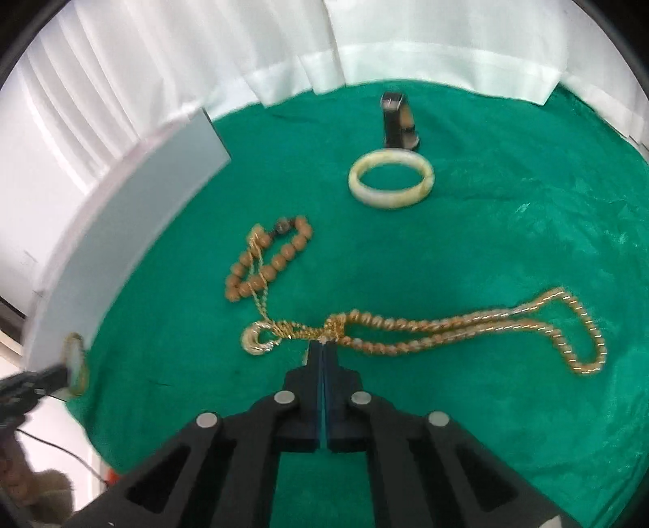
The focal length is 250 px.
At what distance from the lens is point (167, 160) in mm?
268

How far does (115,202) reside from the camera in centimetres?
23.0

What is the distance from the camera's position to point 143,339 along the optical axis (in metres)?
0.203

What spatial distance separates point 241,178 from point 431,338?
11.43 inches

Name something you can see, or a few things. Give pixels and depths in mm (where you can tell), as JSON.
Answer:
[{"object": "dark little stand", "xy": [400, 121], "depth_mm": 213}, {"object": "green cloth", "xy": [506, 252], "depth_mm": 146}, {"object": "pale bangle", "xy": [391, 178]}]

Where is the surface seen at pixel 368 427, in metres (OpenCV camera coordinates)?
(0.015, 0.044, 0.065)

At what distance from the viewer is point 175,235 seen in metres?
0.280

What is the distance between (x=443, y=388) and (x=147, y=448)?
0.788 feet

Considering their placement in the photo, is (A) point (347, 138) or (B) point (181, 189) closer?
(A) point (347, 138)

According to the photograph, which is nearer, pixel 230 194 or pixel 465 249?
pixel 465 249

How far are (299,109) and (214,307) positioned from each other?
15.45 inches

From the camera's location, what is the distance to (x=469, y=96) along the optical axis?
284mm

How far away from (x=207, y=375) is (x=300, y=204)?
0.173 metres

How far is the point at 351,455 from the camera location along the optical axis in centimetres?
11.4

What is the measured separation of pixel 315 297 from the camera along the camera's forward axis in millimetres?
175

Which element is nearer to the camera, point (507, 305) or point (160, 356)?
point (507, 305)

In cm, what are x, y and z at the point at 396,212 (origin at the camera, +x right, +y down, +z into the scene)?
(6.2, -5.5, 19.3)

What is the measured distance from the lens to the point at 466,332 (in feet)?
0.426
